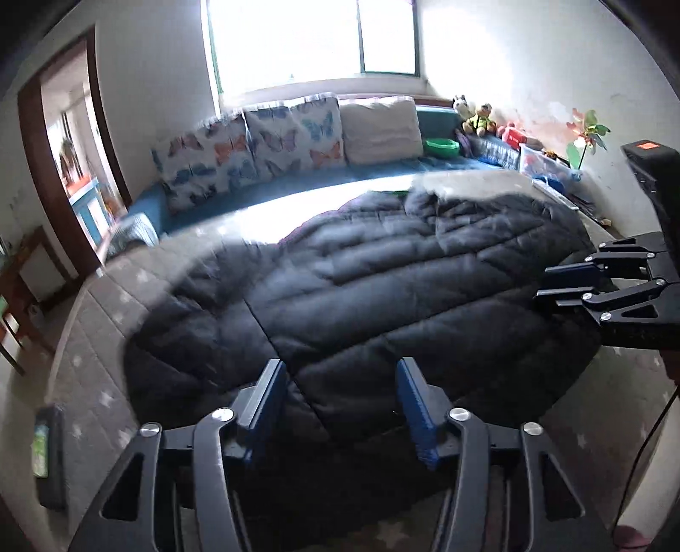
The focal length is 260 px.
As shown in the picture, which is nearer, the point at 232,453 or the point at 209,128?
the point at 232,453

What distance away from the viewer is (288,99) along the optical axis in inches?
71.63

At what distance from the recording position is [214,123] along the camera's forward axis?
1.217 meters

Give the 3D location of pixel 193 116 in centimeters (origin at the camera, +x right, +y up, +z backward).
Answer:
(-93.6, 105.1, -126.7)

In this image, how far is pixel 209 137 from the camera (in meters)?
1.237

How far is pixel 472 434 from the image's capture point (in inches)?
2.34

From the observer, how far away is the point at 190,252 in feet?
1.229

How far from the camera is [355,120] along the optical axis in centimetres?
148.4

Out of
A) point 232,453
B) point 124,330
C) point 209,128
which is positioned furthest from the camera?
point 209,128

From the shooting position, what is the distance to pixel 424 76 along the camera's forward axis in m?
2.100

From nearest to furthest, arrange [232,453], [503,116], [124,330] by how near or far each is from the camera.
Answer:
[232,453] → [124,330] → [503,116]

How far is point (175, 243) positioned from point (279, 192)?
97.9cm

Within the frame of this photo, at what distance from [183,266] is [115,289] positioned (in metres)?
0.155

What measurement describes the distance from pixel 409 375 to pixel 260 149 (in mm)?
1599

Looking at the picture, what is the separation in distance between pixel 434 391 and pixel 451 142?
2095 mm

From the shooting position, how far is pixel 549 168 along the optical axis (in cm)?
111.4

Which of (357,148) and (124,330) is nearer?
(124,330)

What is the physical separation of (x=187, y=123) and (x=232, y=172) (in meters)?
0.526

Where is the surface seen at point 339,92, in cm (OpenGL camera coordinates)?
(-0.5, 164.2, -192.1)

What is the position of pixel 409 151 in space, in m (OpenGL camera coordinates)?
(0.478, 0.880, -1.645)

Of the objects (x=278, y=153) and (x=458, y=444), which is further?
(x=278, y=153)

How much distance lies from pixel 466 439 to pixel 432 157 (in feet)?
6.400

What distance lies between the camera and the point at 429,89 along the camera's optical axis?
84.21 inches
